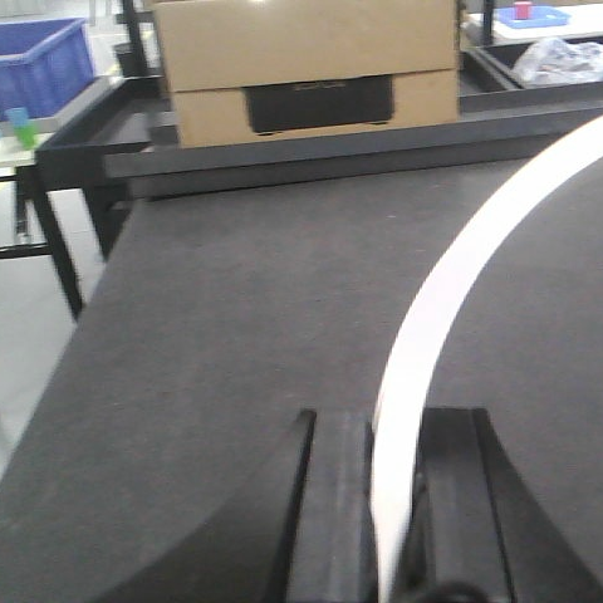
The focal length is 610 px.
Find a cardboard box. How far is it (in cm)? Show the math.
Pixel: (271, 69)
Edge pixels: (167, 73), (455, 68)
Size in the image = √((455 − 167)² + (73 − 68)²) = 288 px
Real size ≈ 46.0 cm
Depth = focal length × real size / size in the image = 610 × 46.0 / 288 = 97.4 cm
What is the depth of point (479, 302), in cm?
68.7
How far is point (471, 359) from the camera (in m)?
0.603
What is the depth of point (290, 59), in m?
0.977
